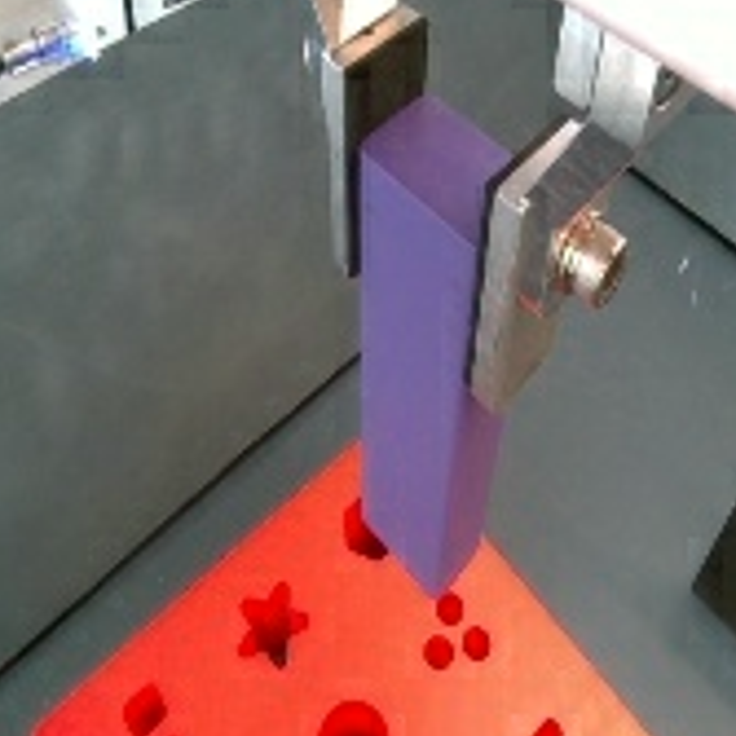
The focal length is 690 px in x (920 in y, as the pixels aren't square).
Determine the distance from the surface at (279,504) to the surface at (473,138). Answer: 33.6 cm.
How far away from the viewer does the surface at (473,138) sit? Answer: 14.1 cm.
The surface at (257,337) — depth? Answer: 47.0 cm.
